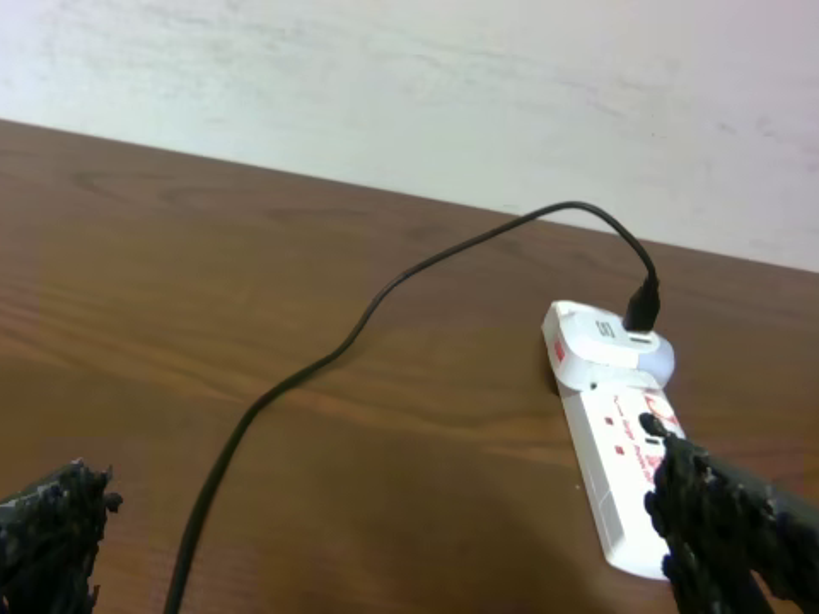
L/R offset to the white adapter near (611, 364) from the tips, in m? 0.147 right
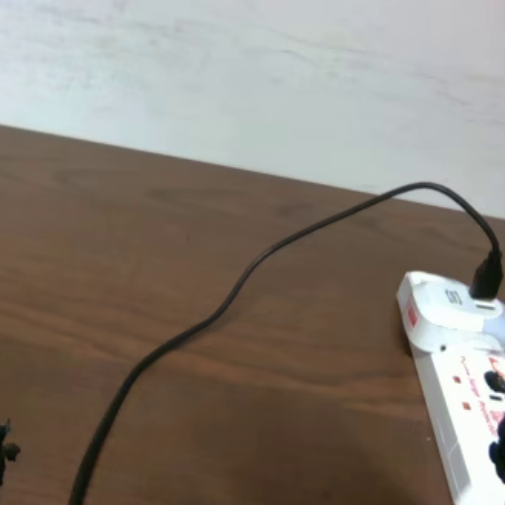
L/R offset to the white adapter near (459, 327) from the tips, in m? 0.146 right
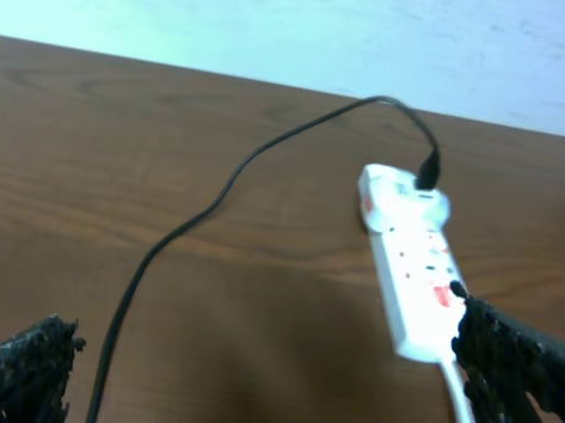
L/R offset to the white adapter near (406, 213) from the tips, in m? 0.127 right
